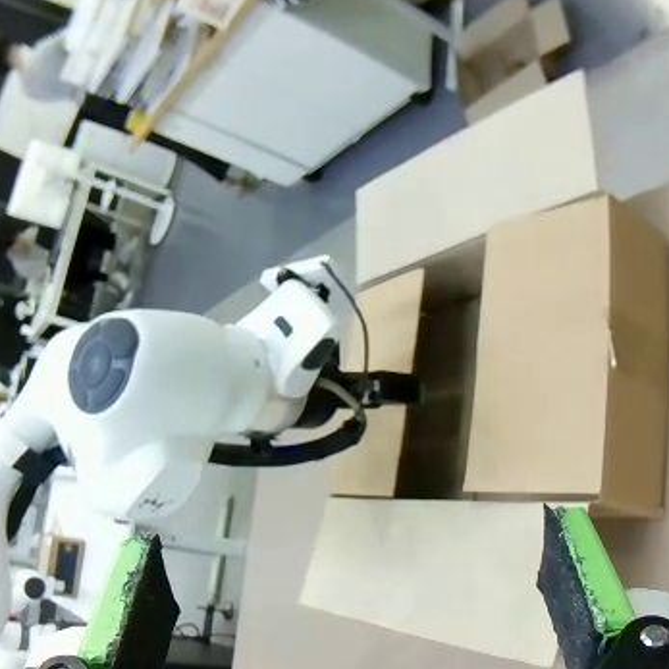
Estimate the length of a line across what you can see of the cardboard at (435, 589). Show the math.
Real span ≈ 12.2 cm
Edges: (424, 637), (457, 502)
Span in pixels = √((457 - 424)² + (637 - 502)²) = 139 px
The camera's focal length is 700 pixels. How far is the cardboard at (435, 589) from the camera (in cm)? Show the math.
Distance = focal length × real span / span in pixels = 700 × 12.2 / 139 = 61.4 cm
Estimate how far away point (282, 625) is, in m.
0.959
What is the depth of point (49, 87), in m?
3.119
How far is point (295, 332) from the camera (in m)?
0.539
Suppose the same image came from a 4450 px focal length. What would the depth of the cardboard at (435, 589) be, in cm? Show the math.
Distance = focal length × real span / span in pixels = 4450 × 12.2 / 139 = 390.6 cm
